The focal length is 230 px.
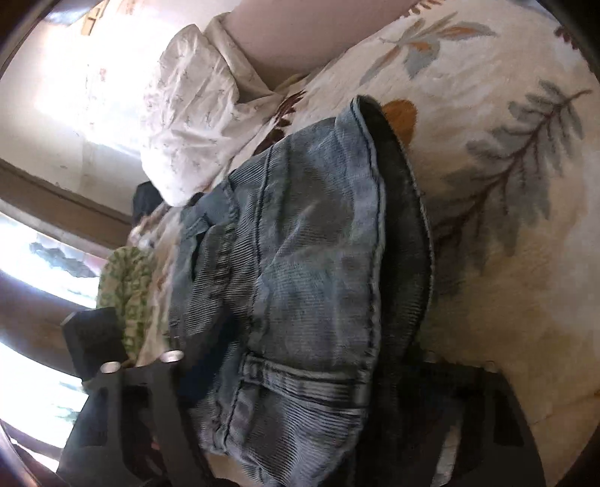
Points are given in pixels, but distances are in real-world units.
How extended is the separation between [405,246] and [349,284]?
0.075 feet

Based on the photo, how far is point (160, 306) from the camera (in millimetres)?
398

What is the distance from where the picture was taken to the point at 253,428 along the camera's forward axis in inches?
2.93

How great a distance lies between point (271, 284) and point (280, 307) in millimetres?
12

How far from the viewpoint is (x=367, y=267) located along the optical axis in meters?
0.068

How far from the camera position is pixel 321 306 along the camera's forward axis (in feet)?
0.248

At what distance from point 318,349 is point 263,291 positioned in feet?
0.129

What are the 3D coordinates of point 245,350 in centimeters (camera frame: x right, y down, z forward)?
(-2.3, 4.5, 9.4)

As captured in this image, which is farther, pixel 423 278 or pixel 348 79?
pixel 348 79

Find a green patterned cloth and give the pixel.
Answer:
[128,292]

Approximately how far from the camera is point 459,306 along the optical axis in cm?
8.1

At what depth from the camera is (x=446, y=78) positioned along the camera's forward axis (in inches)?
4.27

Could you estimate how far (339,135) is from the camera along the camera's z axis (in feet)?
0.321

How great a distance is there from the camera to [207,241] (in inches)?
5.87

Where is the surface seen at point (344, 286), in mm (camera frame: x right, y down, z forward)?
(14, 11, 70)

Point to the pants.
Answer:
(300, 262)

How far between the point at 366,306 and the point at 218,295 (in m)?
0.086

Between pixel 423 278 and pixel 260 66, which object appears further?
pixel 260 66

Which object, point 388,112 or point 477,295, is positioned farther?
point 388,112
